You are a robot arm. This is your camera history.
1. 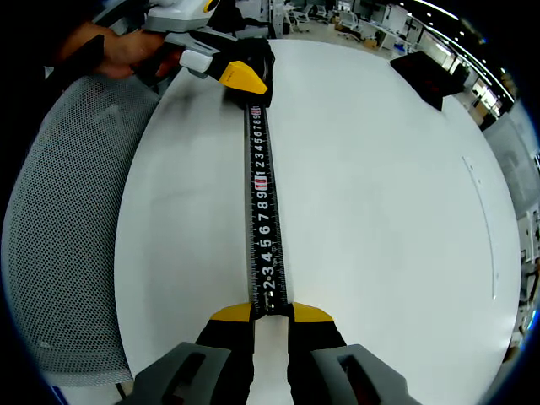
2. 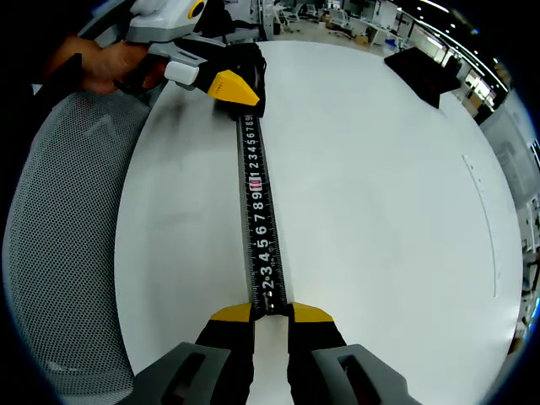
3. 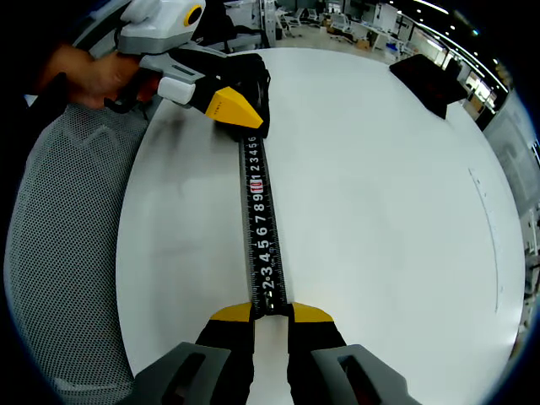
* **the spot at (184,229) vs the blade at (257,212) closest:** The blade at (257,212)
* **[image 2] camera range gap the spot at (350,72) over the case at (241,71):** 0.098 m
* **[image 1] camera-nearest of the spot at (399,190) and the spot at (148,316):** The spot at (148,316)
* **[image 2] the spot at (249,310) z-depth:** 0.090 m
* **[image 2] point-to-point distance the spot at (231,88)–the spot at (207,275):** 0.172 m
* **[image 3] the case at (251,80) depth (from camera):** 0.143 m
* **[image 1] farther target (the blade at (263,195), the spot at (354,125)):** The spot at (354,125)
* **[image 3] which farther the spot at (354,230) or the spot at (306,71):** The spot at (306,71)
